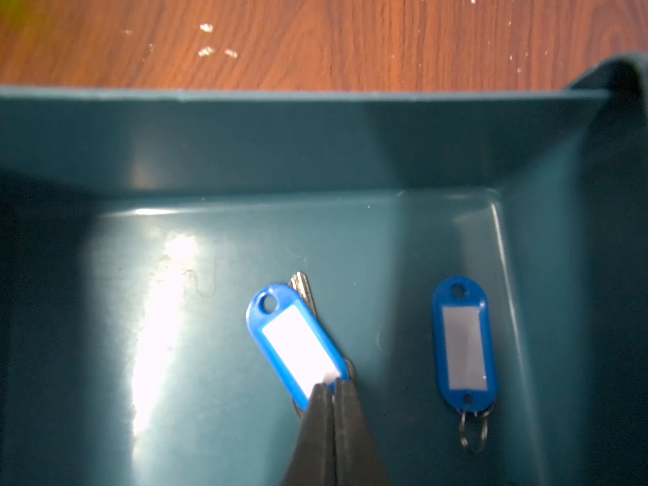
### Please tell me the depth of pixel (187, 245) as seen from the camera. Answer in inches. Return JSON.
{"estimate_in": 4.0}

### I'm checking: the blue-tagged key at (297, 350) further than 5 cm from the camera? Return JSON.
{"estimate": true}

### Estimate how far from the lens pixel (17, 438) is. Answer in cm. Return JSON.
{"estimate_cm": 8.5}

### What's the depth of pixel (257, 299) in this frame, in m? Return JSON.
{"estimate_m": 0.100}

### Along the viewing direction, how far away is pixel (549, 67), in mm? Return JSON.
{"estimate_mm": 151}

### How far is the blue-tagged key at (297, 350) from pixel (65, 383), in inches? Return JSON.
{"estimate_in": 3.1}

